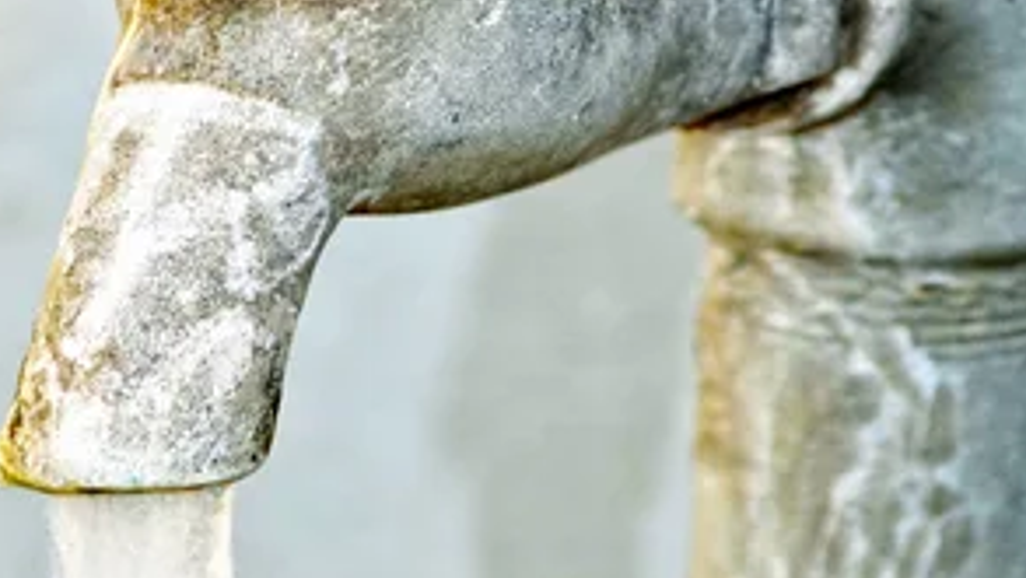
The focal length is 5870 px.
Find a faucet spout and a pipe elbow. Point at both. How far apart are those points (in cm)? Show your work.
Faucet spout: at (169, 296), depth: about 33.4 cm
Pipe elbow: at (957, 68), depth: about 39.5 cm
Difference in the image plane: about 5.0 cm
Depth difference = 39.5 - 33.4 = 6.1 cm
Straight-line distance = sqrt(difference in the image plane^2 + depth difference^2) = sqrt(5.0^2 + 6.1^2) = 7.9 cm
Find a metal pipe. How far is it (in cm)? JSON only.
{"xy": [877, 537], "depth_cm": 41.0}
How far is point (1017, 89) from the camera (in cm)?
39.8
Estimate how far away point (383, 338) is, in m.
0.511
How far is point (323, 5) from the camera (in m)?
0.339
